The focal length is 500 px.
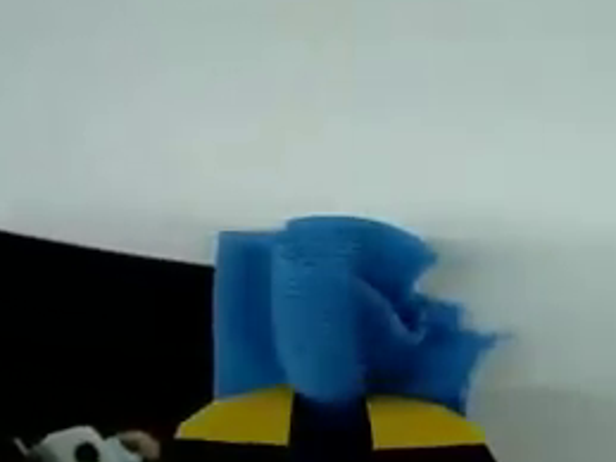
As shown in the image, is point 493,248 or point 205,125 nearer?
point 493,248

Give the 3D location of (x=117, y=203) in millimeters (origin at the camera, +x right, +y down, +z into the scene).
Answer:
(-64, -8, 160)

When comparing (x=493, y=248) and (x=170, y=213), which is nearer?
(x=493, y=248)

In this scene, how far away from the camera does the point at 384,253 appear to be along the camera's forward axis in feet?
0.363

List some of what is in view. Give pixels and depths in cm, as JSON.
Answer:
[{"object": "cloth", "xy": [336, 298], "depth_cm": 10.4}]

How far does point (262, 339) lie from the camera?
115 mm

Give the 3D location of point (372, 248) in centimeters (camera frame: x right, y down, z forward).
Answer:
(1.4, 0.4, 10.9)

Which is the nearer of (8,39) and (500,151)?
(500,151)

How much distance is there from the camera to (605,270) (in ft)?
0.391

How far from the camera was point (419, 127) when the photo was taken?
133mm

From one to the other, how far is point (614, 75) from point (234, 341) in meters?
0.124

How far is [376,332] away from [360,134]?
5.8 centimetres

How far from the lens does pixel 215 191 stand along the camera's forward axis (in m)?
0.150

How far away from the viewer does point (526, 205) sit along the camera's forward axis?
12.5 cm

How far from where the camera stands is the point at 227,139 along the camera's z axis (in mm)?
149

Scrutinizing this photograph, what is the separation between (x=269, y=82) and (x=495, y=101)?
0.066 metres

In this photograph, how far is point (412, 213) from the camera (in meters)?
0.134

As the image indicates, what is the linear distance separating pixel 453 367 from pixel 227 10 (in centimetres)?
12.5
